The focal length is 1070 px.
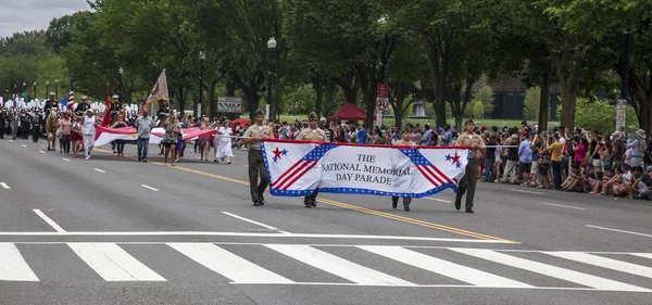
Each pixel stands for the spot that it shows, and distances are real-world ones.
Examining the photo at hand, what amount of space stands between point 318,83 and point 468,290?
6472 centimetres

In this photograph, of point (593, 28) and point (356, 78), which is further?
point (356, 78)

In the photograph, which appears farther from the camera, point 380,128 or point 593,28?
point 380,128

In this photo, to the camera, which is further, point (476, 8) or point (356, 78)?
point (356, 78)

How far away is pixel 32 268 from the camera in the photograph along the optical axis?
12.0 metres

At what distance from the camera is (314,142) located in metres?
21.7

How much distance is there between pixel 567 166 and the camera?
1284 inches

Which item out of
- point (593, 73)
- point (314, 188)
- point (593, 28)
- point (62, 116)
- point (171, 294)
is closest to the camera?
point (171, 294)

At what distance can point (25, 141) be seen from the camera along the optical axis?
56.3m

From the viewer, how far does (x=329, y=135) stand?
1938 inches

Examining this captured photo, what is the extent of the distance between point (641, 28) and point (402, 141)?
21.8m

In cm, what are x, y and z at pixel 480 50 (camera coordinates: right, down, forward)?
(752, -496, 5219)

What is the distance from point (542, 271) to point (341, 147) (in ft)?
31.2

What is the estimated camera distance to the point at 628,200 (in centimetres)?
2850

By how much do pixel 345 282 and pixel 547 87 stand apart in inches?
1743

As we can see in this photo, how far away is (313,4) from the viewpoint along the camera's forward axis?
59281mm

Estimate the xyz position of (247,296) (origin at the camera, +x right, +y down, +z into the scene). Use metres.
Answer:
(-0.76, 1.39, 10.34)

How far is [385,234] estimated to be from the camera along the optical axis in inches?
650

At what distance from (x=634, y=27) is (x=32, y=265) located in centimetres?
2316

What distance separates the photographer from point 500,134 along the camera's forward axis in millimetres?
37406

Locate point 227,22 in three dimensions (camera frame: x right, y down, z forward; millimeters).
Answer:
(-6244, -8279, 68250)

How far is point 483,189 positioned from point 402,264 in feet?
59.5

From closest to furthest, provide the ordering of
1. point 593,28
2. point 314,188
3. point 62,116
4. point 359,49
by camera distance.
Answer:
point 314,188 → point 593,28 → point 62,116 → point 359,49
